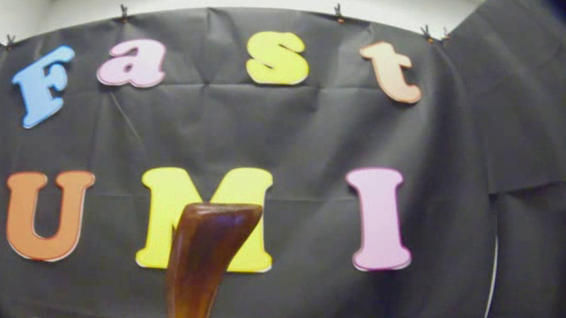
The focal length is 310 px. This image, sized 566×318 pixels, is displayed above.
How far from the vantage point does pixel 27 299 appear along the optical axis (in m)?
0.525

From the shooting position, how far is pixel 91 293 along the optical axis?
1.972 ft

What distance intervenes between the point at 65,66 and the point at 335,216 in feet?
3.697

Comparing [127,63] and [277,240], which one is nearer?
[277,240]

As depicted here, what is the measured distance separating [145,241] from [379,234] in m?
0.631

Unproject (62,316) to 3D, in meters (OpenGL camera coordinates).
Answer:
(-0.591, -0.479, -0.543)

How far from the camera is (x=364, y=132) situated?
2.957 ft

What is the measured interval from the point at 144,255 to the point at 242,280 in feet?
0.895

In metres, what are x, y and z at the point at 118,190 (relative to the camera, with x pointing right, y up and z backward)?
(-0.453, -0.088, -0.736)

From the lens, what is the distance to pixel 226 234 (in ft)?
0.317

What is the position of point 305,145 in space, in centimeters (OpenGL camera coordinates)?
(6.8, 4.7, -87.4)

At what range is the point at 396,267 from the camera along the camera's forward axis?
0.724 meters

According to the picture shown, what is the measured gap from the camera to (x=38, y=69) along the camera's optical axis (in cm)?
85.8

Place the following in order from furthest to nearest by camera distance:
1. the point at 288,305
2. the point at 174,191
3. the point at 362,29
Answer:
1. the point at 362,29
2. the point at 174,191
3. the point at 288,305

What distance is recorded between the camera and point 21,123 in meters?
0.754

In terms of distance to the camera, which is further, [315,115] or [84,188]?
[315,115]

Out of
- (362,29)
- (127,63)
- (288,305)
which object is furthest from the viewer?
(362,29)

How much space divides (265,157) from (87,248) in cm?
58.3

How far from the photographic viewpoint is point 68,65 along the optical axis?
89.9 centimetres

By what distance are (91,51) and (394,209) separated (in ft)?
3.973

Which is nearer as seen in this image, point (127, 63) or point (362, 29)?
point (127, 63)

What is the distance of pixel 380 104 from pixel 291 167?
408 millimetres

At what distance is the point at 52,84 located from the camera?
2.755 feet
